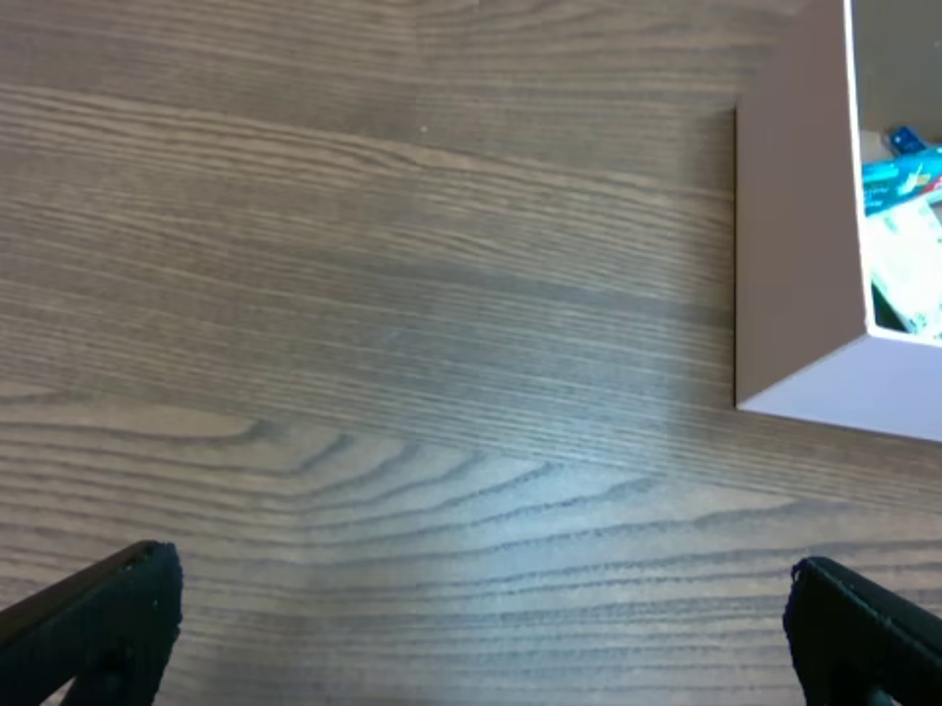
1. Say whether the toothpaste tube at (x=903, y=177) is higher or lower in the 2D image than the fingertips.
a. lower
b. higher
b
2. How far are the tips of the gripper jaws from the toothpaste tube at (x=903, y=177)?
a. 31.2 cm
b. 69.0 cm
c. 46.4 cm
a
